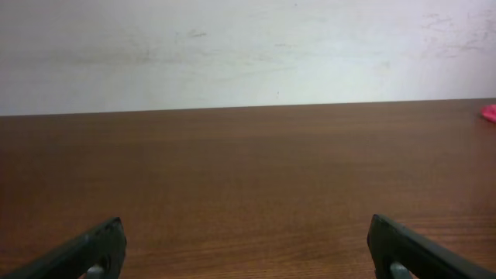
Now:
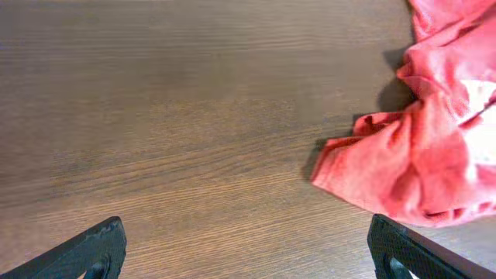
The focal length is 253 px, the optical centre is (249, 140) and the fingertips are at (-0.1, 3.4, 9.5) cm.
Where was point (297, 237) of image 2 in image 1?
out of view
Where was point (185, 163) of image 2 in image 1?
[256, 246]
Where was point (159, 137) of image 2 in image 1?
[232, 223]
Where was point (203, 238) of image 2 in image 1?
out of view
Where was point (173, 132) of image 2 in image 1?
[246, 219]
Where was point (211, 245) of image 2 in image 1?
out of view
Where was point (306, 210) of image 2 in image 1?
out of view
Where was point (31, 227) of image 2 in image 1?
out of view
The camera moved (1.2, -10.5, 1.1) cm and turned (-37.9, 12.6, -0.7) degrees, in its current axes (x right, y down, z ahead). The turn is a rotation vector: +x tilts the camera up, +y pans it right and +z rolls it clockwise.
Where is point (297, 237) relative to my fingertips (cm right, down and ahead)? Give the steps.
Match in image 1: out of view, so can't triangulate
Depth ≈ 27.0 cm
Right of the camera ≈ 5.2 cm
Down from the camera ≈ 10.5 cm
Offset = (right, down, depth) - fingertips = (5.2, 10.5, 27.0) - (-0.1, 3.4, 9.5) = (5.3, 7.1, 17.5) cm
Would the fingertips close on that exact spot? no
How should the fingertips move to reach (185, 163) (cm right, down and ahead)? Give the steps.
Match in image 1: (256, 246)
Lens distortion: small
Without the rotation = (256, 246) rotated by (37.9, -12.6, 0.7) degrees = (198, 71)
Disparity in y = 71 - 163 = -92 px
Pixels from centre = 71 - 140 = -69 px
Depth = (focal length × move down - pixels from centre × move ahead) / disparity = (253 × (-10.5) - (-69) × 1.1) / (-92) = (-2656.5 - (-75.9)) / (-92) = -2580.6 / (-92) = 28.1 cm
Right of the camera ≈ -7.1 cm
Down from the camera ≈ 2.7 cm
Offset = (right, down, depth) - fingertips = (-7.1, 2.7, 28.1) - (-0.1, 3.4, 9.5) = (-7.0, -0.7, 18.6) cm
Would the fingertips close on that exact spot? no
